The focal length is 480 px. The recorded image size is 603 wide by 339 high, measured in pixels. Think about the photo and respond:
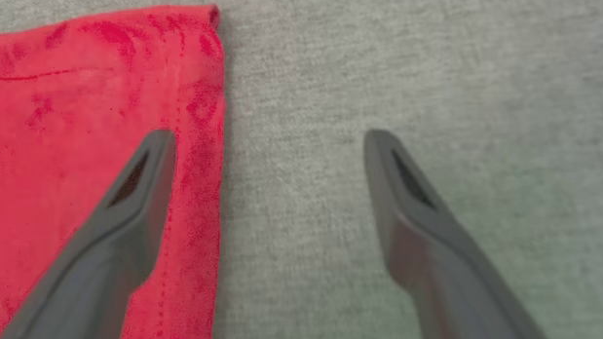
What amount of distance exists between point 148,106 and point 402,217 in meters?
0.078

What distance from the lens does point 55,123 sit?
13.3 centimetres

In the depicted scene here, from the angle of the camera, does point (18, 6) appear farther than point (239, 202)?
Yes

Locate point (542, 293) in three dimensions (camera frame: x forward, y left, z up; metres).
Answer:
(0.111, -0.052, -0.027)

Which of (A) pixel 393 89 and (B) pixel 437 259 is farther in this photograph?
(A) pixel 393 89

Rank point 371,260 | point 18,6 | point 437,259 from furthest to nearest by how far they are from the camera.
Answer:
1. point 18,6
2. point 371,260
3. point 437,259

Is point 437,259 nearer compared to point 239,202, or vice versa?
point 437,259

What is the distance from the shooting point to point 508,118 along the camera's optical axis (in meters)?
0.118

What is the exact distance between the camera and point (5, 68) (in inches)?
5.45

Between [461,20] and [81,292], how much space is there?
107mm

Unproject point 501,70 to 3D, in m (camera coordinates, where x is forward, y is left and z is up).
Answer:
(0.120, -0.049, 0.025)

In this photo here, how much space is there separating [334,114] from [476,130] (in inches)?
1.35

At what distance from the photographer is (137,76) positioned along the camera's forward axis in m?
0.130

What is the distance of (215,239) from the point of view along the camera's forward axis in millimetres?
121

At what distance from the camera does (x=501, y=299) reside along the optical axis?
7.2 centimetres

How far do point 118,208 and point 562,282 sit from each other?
0.311 feet

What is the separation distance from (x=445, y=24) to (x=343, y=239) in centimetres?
6.1

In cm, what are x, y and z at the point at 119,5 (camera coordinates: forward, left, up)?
(13.8, 5.6, 5.0)

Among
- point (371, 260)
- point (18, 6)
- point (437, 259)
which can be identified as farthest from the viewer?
point (18, 6)

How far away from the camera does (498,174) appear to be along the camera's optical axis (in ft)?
0.380

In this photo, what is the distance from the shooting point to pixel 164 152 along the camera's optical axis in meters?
0.095

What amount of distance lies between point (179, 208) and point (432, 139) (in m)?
0.065

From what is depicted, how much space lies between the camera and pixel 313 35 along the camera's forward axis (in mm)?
128
